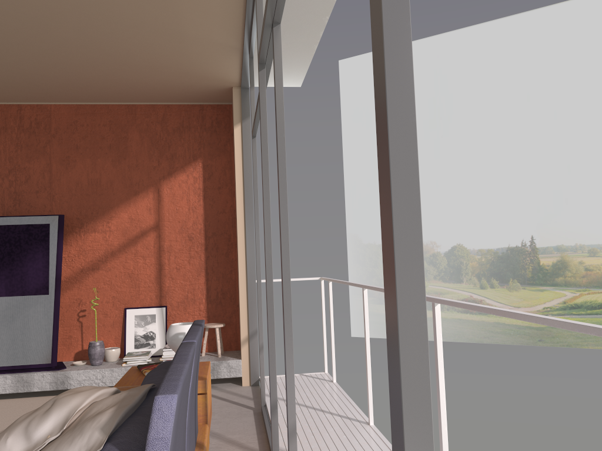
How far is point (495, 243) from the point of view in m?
20.3

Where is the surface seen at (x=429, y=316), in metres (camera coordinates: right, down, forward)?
(5.31, 3.78, 21.57)

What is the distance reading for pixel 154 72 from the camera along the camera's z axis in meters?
5.07

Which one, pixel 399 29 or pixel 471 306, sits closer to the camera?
pixel 399 29

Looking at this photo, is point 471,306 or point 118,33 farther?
point 118,33

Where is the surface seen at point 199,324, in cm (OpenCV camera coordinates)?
(-56, 54, 286)

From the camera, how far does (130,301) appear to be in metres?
5.84

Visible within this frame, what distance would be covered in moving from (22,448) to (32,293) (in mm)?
3787

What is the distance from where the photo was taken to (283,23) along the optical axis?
4.14 meters

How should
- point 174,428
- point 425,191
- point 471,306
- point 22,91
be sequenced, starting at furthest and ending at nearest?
point 425,191 → point 22,91 → point 471,306 → point 174,428

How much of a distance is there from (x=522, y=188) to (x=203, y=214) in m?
16.8

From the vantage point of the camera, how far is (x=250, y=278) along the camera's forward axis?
17.9 feet

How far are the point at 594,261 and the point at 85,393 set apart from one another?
784 inches

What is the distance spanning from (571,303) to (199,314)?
1702cm

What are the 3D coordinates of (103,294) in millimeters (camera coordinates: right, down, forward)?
(-2205, 770, 5810)

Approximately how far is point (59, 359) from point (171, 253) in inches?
65.1

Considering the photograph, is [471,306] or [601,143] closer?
[471,306]

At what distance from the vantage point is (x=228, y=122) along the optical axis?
6.13 metres

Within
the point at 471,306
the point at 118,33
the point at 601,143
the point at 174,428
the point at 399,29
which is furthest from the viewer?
the point at 601,143

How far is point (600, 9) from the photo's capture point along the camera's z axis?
735 inches

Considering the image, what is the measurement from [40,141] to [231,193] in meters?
2.19

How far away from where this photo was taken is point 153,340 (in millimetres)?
5774

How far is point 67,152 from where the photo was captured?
5861mm
